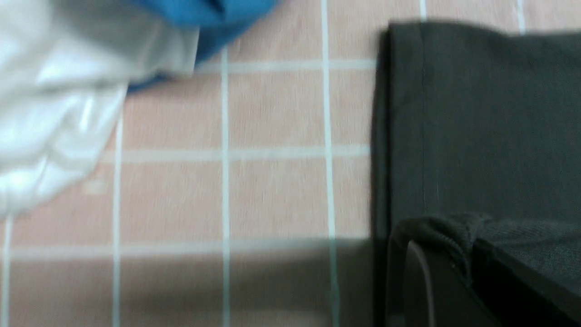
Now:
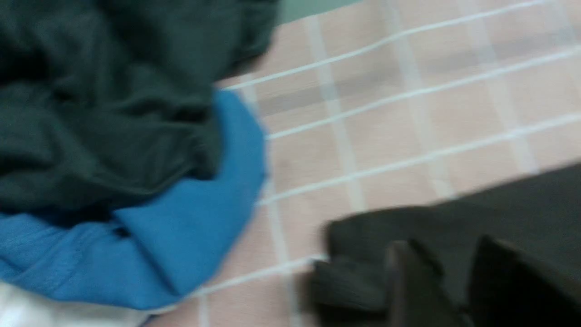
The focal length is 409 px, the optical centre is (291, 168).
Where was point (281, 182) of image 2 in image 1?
out of view
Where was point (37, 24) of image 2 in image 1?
out of view
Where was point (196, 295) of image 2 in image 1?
[219, 69]
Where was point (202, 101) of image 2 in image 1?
out of view
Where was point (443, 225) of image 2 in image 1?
[510, 55]
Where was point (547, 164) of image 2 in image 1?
out of view
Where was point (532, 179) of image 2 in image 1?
out of view
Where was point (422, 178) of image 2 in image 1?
out of view
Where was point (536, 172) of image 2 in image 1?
out of view
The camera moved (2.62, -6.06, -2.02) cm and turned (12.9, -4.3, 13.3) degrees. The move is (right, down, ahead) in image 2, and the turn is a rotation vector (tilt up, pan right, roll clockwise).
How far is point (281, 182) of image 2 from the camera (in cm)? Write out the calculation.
In image 1: out of view, so can't triangulate
Estimated depth ≈ 22.3 cm
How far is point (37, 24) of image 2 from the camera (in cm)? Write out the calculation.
In image 1: out of view, so can't triangulate
Estimated depth ≈ 15.2 cm
